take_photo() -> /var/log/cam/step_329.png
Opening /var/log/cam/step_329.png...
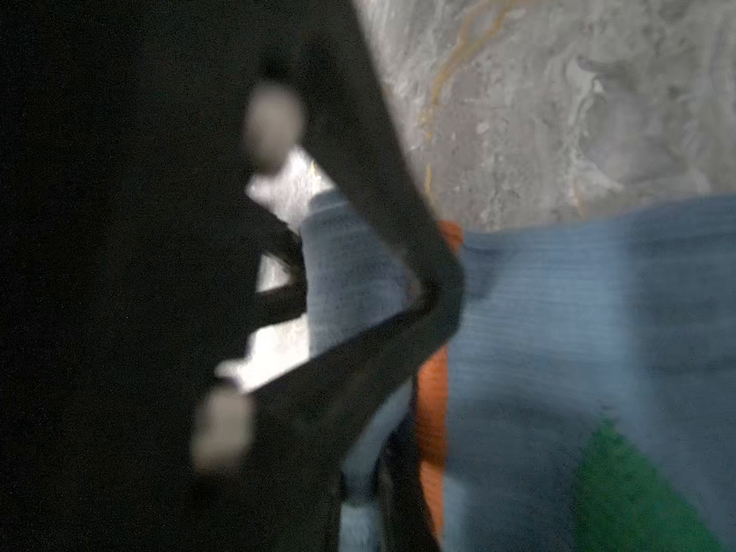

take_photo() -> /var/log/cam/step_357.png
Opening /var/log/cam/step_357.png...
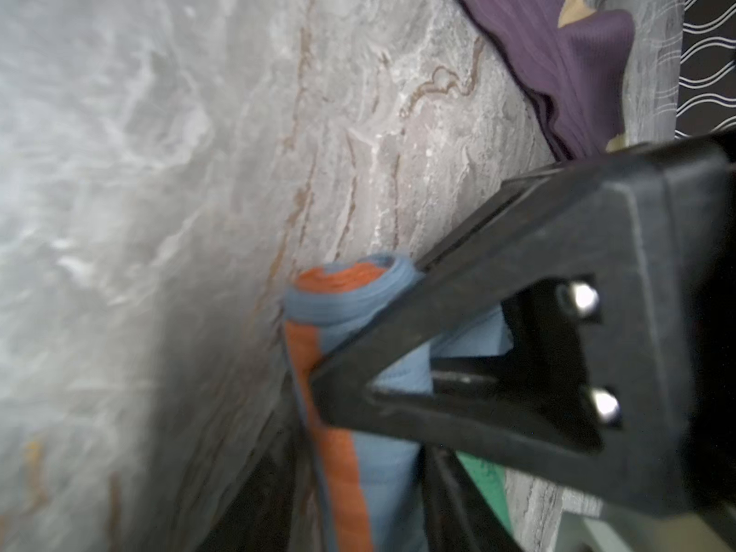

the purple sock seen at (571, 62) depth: 19.4 centimetres.
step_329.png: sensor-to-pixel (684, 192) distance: 7.7 centimetres.
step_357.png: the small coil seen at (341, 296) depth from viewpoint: 7.7 centimetres.
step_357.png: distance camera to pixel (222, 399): 8.4 centimetres.
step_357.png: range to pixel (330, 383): 7.9 centimetres.
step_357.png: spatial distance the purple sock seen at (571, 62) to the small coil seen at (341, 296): 21.8 centimetres.
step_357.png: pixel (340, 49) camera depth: 10.1 centimetres.
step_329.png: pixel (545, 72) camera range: 8.9 centimetres.
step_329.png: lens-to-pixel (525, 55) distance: 9.2 centimetres.
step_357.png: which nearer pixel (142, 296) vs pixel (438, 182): Pixel (142, 296).
